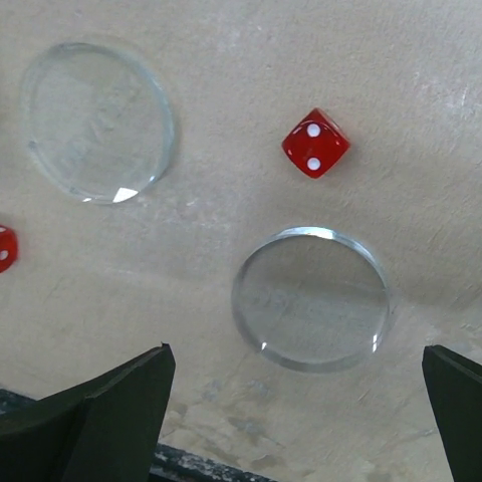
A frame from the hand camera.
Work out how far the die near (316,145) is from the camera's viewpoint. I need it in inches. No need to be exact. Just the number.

6

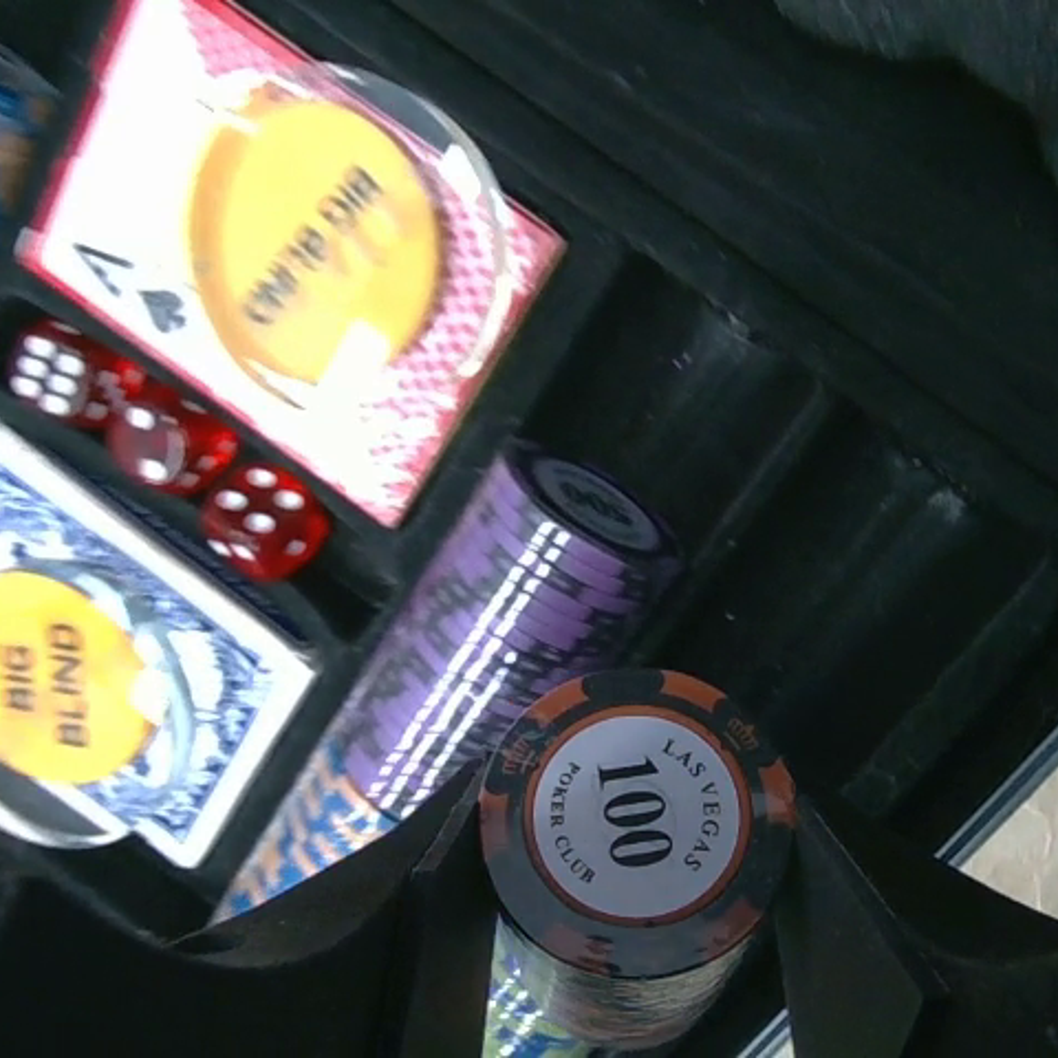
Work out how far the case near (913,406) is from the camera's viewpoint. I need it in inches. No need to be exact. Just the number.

6

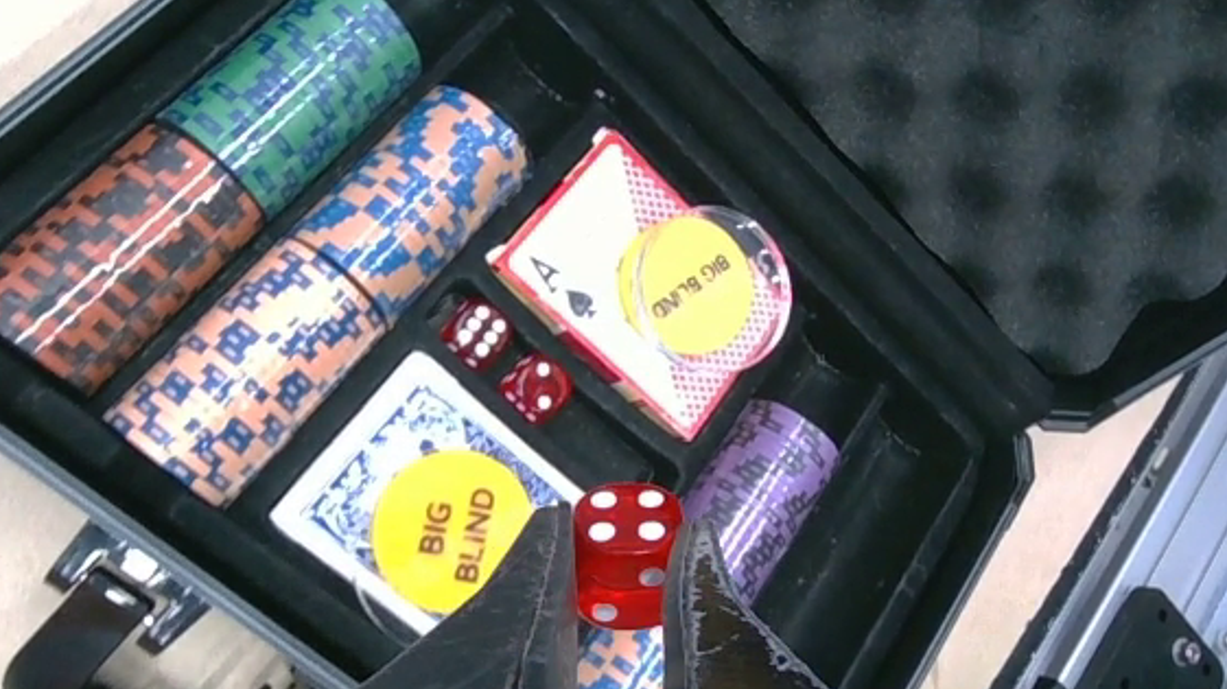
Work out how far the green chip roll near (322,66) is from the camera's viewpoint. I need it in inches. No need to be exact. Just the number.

10

